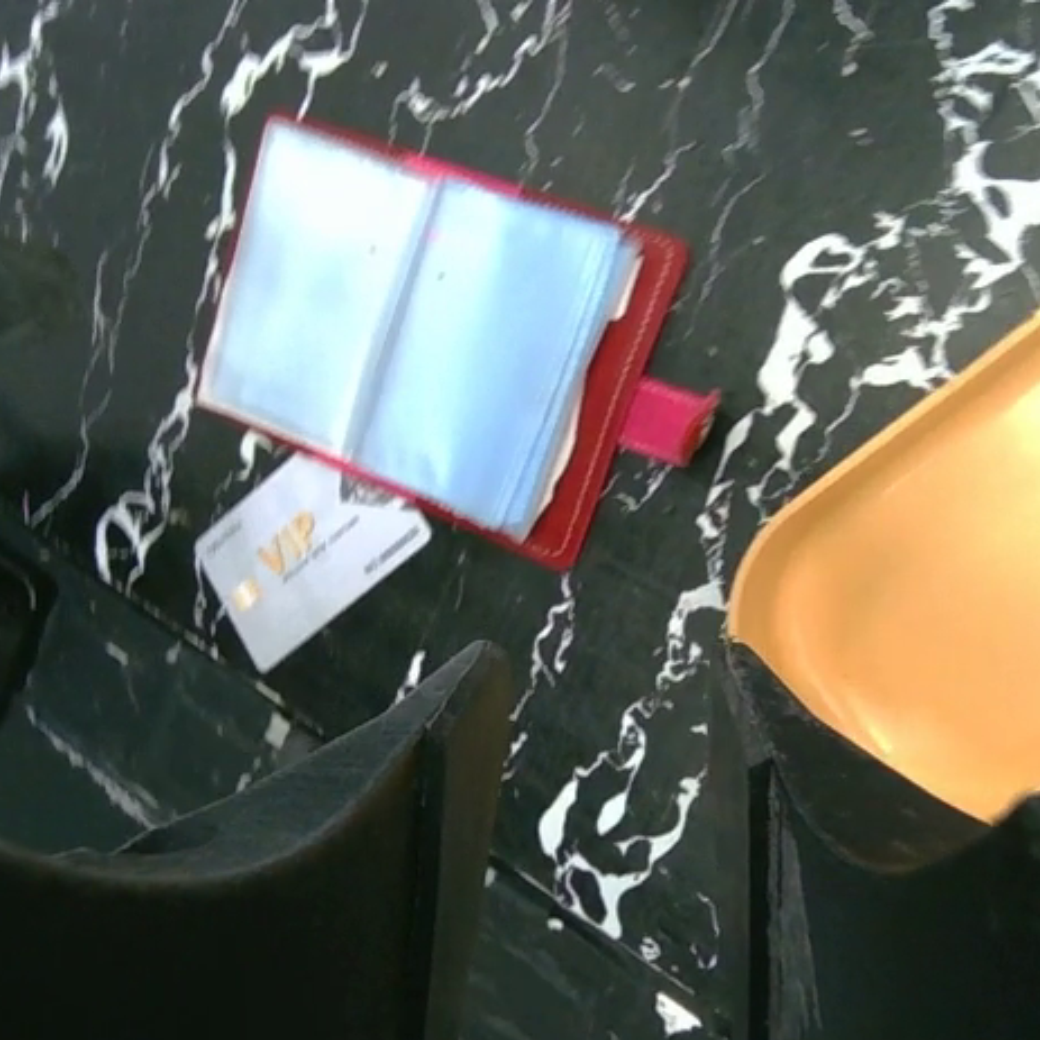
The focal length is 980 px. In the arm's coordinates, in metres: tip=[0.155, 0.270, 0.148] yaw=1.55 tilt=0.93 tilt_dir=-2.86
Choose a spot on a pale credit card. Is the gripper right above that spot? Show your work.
Pale credit card: at (302, 549)
Where the gripper would land: (779, 612)
Error right in the picture ≈ -0.169 m
Error up in the picture ≈ 0.018 m
Picture right, in the arm's axes = (cos(yaw), sin(yaw)) = (cos(1.55), sin(1.55)) = (0.021, 1.000)
Picture up, in the arm's axes = (-sin(yaw), cos(yaw)) = (-1.000, 0.021)
Move = error right × picture right + error up × picture up = -0.169 × (0.021, 1.000) + 0.018 × (-1.000, 0.021) = (-0.022, -0.169) m
New position = tip + move = (0.155, 0.270) + (-0.022, -0.169) = (0.133, 0.101) m
Length of the move = √((-0.022)² + (-0.169)²) = 0.170 m
Lined up (within 0.02 m)? 0.170 ≥ 0.02, so no
